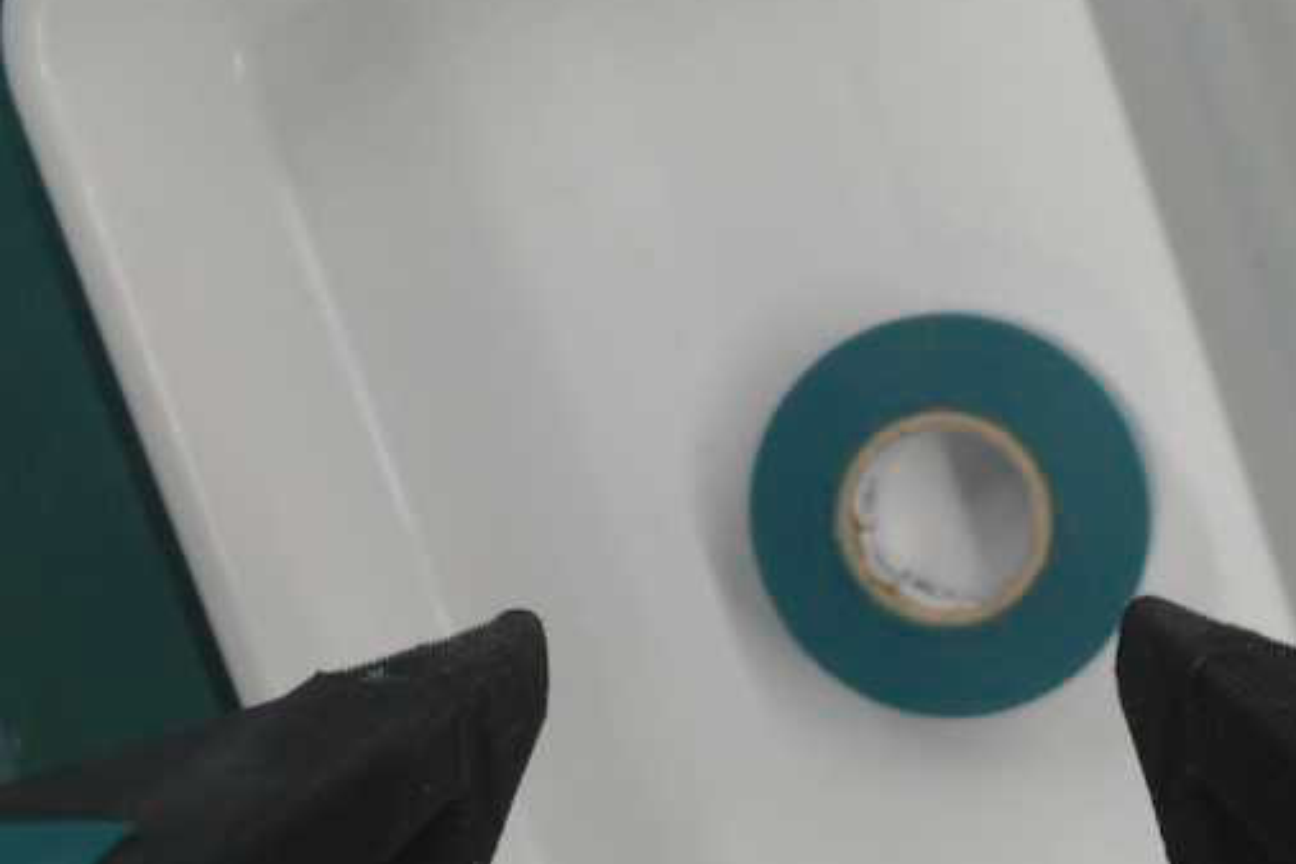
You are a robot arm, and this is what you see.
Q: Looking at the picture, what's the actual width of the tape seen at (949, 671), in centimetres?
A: 7.0 centimetres
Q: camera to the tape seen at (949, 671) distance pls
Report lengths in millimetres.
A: 283 millimetres
